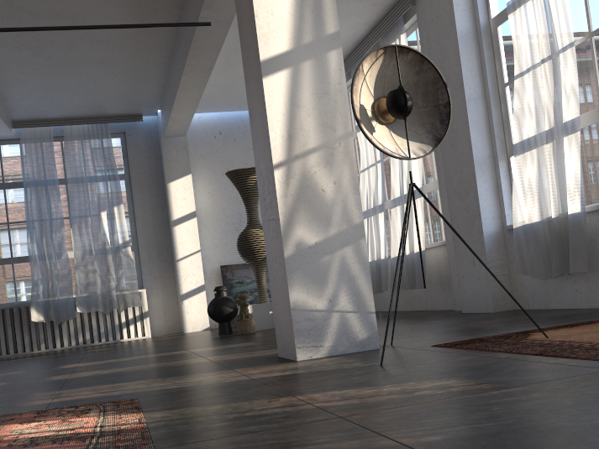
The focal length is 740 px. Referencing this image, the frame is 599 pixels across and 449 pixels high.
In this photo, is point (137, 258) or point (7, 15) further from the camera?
point (137, 258)

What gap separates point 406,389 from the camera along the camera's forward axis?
9.73 ft

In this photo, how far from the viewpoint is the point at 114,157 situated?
13.5 metres

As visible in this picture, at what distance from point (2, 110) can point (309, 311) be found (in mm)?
8419

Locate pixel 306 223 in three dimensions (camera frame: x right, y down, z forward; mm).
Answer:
(46, -4, 5000)

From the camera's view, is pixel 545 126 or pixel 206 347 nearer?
pixel 545 126

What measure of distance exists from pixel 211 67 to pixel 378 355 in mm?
6107

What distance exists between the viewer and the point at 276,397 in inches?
127

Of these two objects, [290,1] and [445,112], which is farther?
[290,1]

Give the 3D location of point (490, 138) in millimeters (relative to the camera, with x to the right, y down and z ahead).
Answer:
(1983, -888, 7764)

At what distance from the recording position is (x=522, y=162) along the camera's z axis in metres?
7.05

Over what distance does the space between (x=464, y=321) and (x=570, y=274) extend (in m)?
1.03

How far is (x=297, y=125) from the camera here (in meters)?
5.07

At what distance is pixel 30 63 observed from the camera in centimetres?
1024

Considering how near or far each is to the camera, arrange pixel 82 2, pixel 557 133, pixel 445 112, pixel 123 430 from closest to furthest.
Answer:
pixel 123 430 → pixel 445 112 → pixel 557 133 → pixel 82 2

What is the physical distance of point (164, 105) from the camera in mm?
12600

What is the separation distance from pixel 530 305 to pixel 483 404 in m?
5.14

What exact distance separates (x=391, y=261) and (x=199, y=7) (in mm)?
4255

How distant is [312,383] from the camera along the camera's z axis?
358cm

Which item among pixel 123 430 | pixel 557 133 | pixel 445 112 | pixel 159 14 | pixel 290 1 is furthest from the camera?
pixel 159 14

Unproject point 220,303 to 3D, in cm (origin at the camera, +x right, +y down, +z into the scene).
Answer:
(-111, 111, 1044)

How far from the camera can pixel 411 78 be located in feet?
15.9

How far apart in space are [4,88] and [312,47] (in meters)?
7.48
